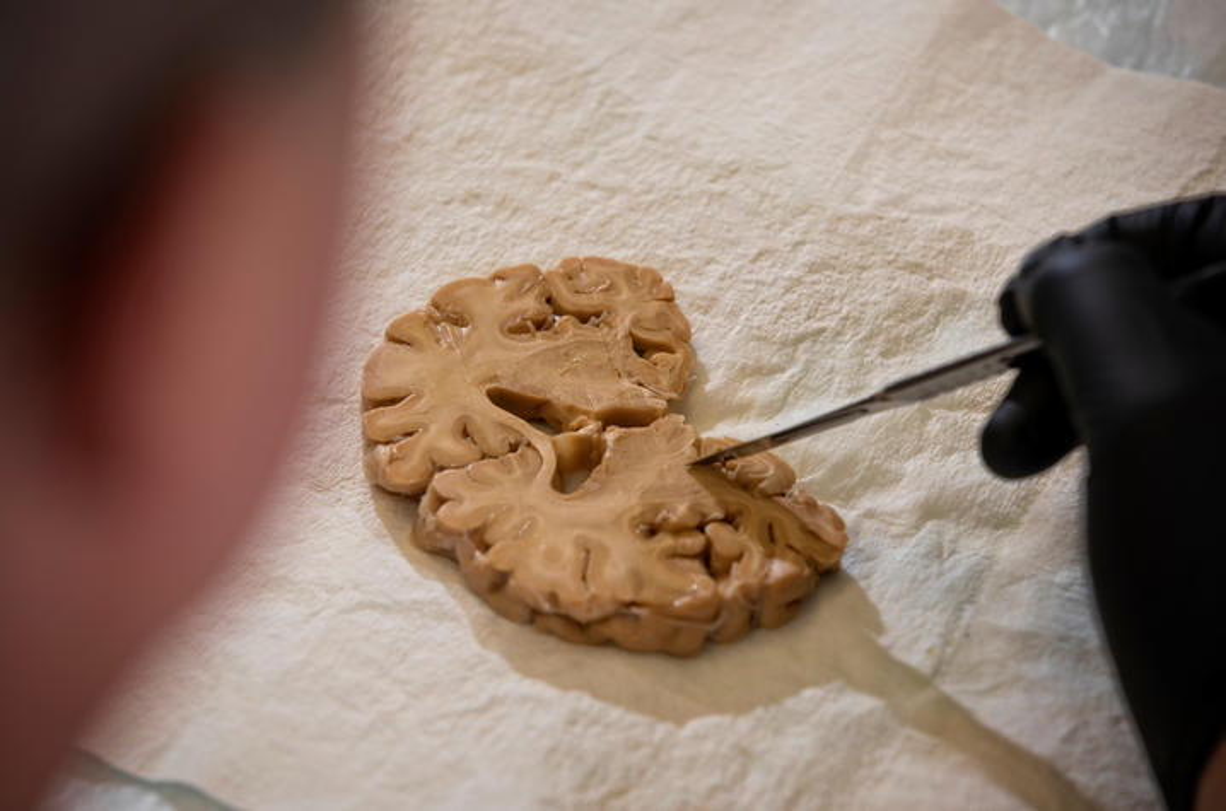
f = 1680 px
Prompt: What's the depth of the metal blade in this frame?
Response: Depth: 0.382m.

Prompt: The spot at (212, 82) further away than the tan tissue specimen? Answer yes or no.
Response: no

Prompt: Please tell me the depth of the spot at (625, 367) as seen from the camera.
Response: Somewhere near 0.446m.

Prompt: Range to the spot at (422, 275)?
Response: About 0.484m.

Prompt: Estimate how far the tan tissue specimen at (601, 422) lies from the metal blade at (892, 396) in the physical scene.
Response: 0.084m or so.

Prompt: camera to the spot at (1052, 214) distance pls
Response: 0.522m or so.

